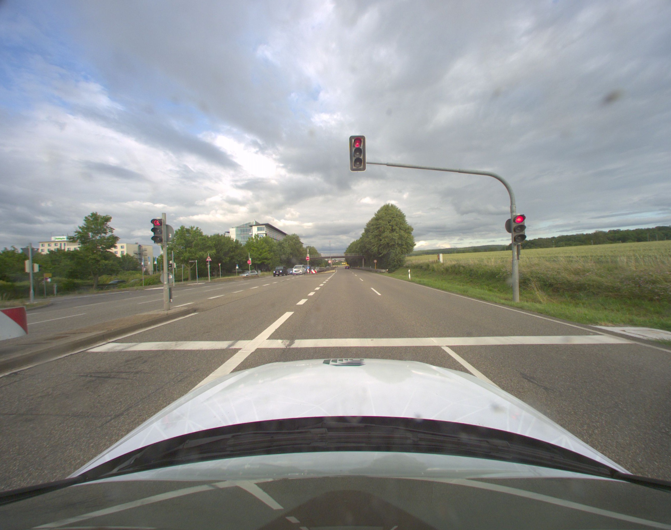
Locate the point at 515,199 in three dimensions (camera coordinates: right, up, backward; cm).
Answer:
(710, 255, -1020)

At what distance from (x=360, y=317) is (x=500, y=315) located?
4.02 meters

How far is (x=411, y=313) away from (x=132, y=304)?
45.1 feet

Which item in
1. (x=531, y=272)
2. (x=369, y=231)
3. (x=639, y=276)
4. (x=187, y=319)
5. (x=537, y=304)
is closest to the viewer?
(x=187, y=319)

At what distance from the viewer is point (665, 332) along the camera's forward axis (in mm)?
5514

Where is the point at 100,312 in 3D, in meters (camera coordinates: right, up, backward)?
(-10.03, -2.01, -10.50)

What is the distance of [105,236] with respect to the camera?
4376 centimetres

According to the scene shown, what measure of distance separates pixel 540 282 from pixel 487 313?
7.51 metres

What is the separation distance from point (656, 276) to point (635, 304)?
121 cm

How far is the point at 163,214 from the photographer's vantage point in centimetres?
847

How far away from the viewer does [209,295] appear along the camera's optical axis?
15426mm

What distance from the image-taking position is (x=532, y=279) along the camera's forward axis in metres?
13.0

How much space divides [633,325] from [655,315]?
2.66m

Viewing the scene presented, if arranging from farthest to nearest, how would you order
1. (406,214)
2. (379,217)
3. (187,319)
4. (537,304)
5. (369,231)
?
(369,231), (406,214), (379,217), (537,304), (187,319)

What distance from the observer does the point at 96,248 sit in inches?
1669

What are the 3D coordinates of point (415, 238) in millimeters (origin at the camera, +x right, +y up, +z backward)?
(13980, 4607, -46940)

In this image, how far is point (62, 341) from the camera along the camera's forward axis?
5010 millimetres

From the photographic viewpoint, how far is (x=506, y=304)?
9.11 meters

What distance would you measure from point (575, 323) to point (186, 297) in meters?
17.3

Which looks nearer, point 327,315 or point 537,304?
point 327,315

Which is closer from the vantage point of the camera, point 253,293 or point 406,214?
point 253,293

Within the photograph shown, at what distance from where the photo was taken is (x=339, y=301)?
35.1ft

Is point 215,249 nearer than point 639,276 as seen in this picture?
No
